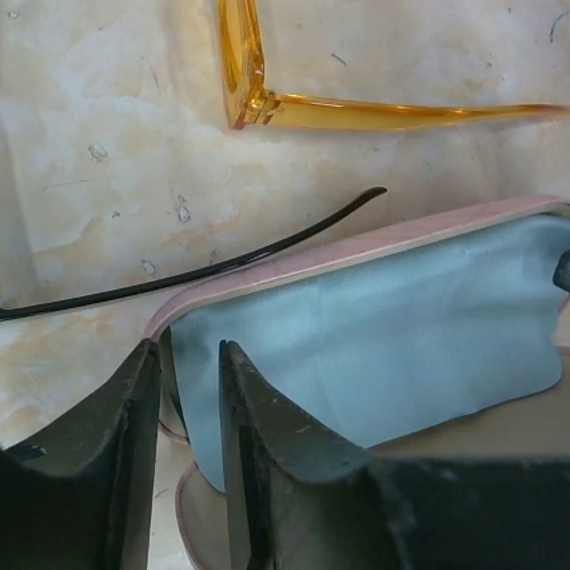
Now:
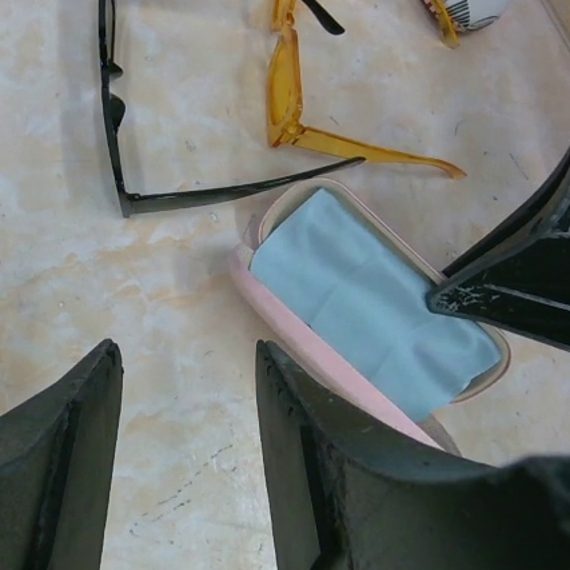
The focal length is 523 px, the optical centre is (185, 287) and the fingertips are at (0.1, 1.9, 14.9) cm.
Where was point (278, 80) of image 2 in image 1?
[231, 13]
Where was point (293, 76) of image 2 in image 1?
[243, 13]
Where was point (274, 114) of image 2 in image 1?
[231, 71]
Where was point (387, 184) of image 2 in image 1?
[437, 154]
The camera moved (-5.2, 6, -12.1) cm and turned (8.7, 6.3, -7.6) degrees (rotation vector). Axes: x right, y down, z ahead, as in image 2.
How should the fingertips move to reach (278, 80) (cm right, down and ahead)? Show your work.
Match in image 1: (231, 13)
Lens distortion: small
Without the rotation = (231, 13) rotated by (-8.7, -6.3, 7.6) degrees = (201, 113)
Parallax in x = 201 - 278 = -77 px
Pixels from centre = 201 - 185 = 16 px
Depth = (focal length · move right - pixels from centre · move ahead) / parallax = (523 · (-5.2) - 16 · (-12.1)) / (-77) = (-2719.6 - (-193.6)) / (-77) = -2526 / (-77) = 32.8 cm
Right of the camera = (x - centre x) · depth / focal length = (278 - 185) · 32.8 / 523 = 5.8 cm
Down from the camera = (y - centre y) · depth / focal length = (80 - 287) · 32.8 / 523 = -13.0 cm
From the fingertips = (right, down, depth) - fingertips = (5.8, -13.0, 32.8) - (0.1, 1.9, 14.9) = (5.7, -14.9, 17.9) cm
Between the fingers? no
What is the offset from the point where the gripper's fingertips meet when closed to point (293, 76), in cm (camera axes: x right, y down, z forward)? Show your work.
Match in image 1: (243, 13)
Lens distortion: small
Without the rotation = (243, 13) rotated by (-8.7, -6.3, 7.6) degrees = (212, 115)
Parallax in x = 212 - 293 = -81 px
Pixels from centre = 212 - 185 = 27 px
Depth = (focal length · move right - pixels from centre · move ahead) / parallax = (523 · (-5.2) - 27 · (-12.1)) / (-81) = (-2719.6 - (-326.7)) / (-81) = -2392.9 / (-81) = 29.5 cm
Right of the camera = (x - centre x) · depth / focal length = (293 - 185) · 29.5 / 523 = 6.1 cm
Down from the camera = (y - centre y) · depth / focal length = (76 - 287) · 29.5 / 523 = -11.9 cm
From the fingertips = (right, down, depth) - fingertips = (6.1, -11.9, 29.5) - (0.1, 1.9, 14.9) = (6.0, -13.8, 14.6) cm
Between the fingers? no
